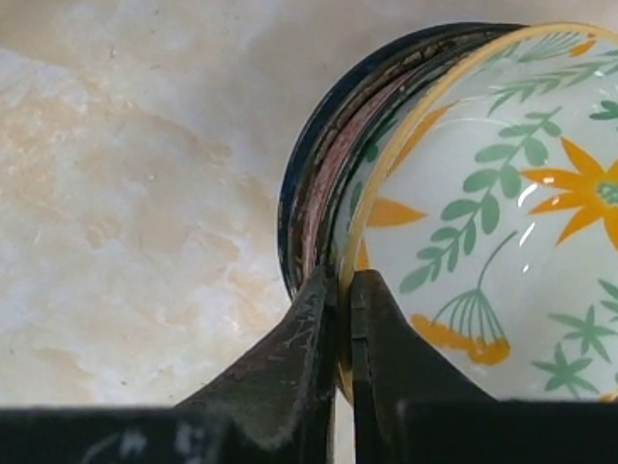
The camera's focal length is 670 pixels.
* **pixel (x=327, y=351) camera depth (millimetres):** 93
* **pixel (x=610, y=307) depth from viewpoint (millimetres):** 183
* **pixel (x=58, y=55) z distance from camera (millimetres):** 221
* **larger camera distance pixel (x=285, y=344) or pixel (x=202, y=193):** pixel (x=202, y=193)
* **lens-to-pixel (x=58, y=287) distance (millimetres):** 242
* **pixel (x=43, y=280) z-depth (millimetres):** 240
* **distance from pixel (x=285, y=344) to pixel (x=202, y=193) (millimetres):** 154
